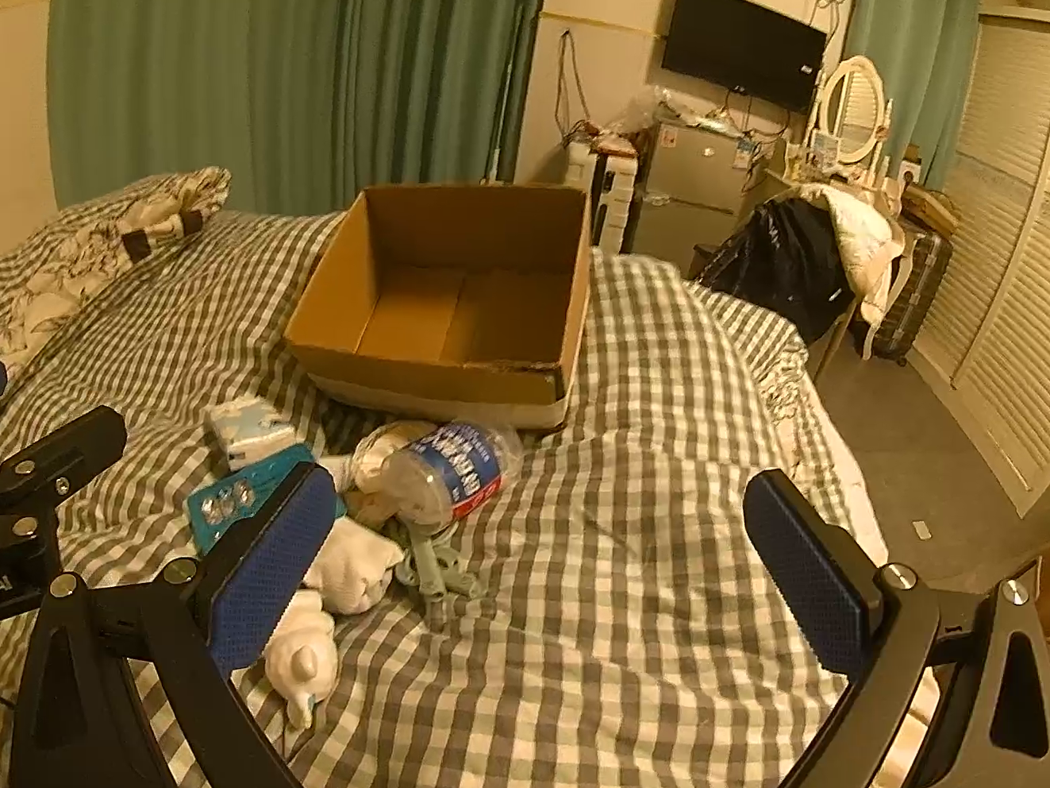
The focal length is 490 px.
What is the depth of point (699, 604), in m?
0.231
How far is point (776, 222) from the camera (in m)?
1.142
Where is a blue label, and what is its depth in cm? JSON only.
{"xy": [461, 458], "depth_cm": 29.9}
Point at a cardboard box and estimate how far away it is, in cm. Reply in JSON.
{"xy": [444, 304], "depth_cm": 47.8}
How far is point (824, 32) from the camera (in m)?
1.636
